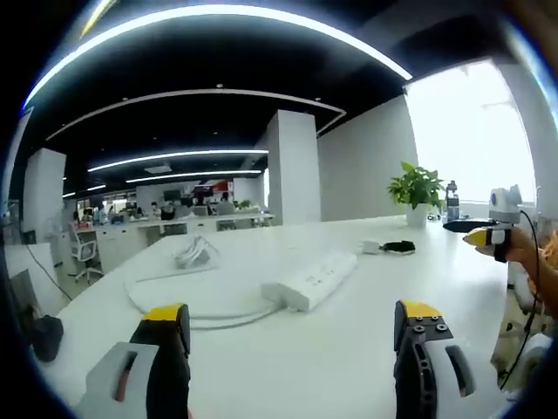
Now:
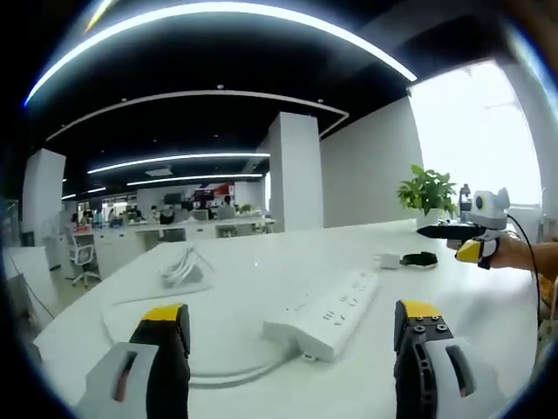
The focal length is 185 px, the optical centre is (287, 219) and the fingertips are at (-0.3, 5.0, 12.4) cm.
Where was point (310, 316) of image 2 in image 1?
[296, 279]
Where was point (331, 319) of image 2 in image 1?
[312, 282]
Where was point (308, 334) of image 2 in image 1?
[293, 289]
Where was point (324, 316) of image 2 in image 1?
[307, 279]
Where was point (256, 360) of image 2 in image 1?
[254, 309]
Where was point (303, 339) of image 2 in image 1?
[289, 294]
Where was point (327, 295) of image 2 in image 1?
[311, 267]
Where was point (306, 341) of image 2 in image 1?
[291, 296]
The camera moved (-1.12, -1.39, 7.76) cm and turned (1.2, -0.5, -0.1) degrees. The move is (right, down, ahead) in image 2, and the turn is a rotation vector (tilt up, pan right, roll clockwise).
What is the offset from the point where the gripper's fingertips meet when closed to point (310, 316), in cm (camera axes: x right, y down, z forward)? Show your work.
Same point in image 1: (296, 279)
Lens distortion: too large to triangulate
Depth ≈ 18.2 cm
Right of the camera ≈ 2.5 cm
Down from the camera ≈ 10.7 cm
From the fingertips = (right, down, depth) - fingertips = (2.5, 10.7, 18.2) - (-0.3, 5.0, 12.4) = (2.8, 5.7, 5.8) cm
Between the fingers? no
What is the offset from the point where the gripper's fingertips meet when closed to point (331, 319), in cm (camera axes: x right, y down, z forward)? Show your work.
Same point in image 1: (312, 282)
Lens distortion: too large to triangulate
Depth ≈ 17.6 cm
Right of the camera ≈ 4.8 cm
Down from the camera ≈ 11.0 cm
From the fingertips = (right, down, depth) - fingertips = (4.8, 11.0, 17.6) - (-0.3, 5.0, 12.4) = (5.1, 6.0, 5.2) cm
Between the fingers? no
